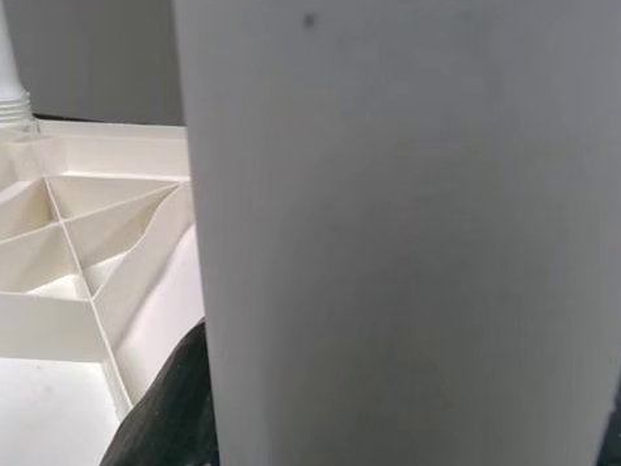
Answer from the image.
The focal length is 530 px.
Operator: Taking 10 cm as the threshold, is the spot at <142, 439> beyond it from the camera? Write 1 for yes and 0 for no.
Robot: 0
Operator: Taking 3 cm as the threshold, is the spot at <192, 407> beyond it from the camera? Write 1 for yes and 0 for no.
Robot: 1
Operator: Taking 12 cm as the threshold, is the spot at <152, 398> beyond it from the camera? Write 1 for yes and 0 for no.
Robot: 0
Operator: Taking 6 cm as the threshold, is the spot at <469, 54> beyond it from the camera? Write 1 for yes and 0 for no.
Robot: 0
